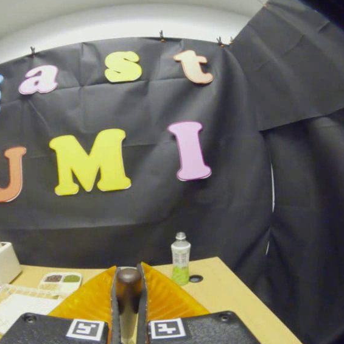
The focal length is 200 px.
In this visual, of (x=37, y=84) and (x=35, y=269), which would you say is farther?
(x=37, y=84)

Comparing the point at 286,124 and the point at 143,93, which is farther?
the point at 143,93

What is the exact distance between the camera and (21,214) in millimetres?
687

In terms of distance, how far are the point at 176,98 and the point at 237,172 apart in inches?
20.09

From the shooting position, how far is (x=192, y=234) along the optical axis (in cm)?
89.3

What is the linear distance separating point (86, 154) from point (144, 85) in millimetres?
492

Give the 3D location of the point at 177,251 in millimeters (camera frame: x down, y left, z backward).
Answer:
(271, -28, -552)

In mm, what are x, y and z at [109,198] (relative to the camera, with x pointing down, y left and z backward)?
(130, 270, -815)

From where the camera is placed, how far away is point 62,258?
2.395 feet

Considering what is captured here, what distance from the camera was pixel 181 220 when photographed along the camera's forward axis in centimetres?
88.3

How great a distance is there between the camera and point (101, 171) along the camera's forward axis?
2.671 feet

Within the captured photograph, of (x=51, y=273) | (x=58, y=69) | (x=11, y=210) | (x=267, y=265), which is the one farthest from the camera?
(x=267, y=265)

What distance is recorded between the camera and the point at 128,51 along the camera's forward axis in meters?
0.88

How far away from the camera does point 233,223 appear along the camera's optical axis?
0.93m

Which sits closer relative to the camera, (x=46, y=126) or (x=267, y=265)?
(x=46, y=126)

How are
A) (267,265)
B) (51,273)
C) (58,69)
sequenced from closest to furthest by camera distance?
(51,273)
(58,69)
(267,265)

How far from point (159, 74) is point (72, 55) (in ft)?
1.63

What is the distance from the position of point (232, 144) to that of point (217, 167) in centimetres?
16.4

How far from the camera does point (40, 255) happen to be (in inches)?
27.47

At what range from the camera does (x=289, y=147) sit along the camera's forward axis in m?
0.81

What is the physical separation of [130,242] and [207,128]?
0.71 metres

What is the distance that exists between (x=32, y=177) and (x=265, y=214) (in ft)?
3.89

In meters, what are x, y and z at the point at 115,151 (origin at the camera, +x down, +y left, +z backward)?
(-0.107, 0.245, -0.835)
